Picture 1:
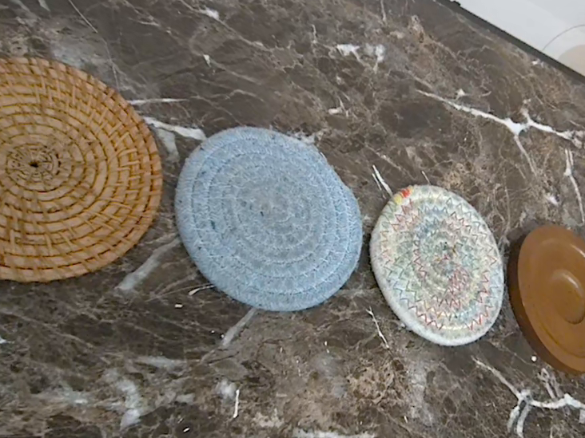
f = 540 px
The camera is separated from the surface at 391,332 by 31.7 centimeters.
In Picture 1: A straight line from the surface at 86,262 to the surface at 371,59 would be 24.0 centimeters long.
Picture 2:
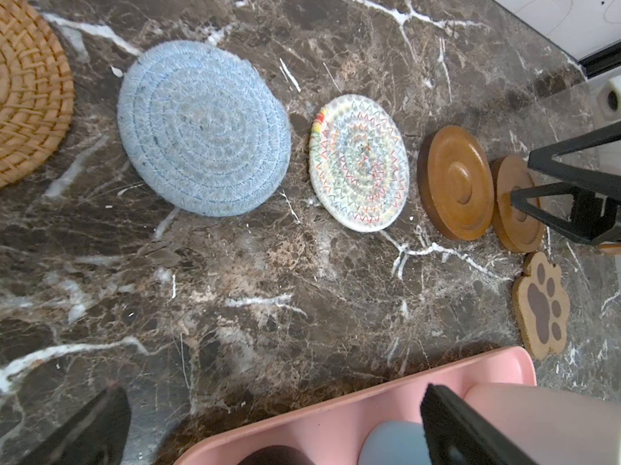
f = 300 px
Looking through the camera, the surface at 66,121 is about 13.7 centimeters away.
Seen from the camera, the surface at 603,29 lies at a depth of 56.9 centimeters.
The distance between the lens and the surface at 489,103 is 39.1 centimeters.
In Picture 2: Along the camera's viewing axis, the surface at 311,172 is 21.9 centimeters out.
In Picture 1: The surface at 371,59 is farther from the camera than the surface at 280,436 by 13.1 centimeters.
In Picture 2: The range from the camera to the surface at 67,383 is 13.0 centimeters.
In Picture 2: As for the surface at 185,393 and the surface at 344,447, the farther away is the surface at 344,447.
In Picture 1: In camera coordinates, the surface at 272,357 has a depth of 28.4 centimeters.
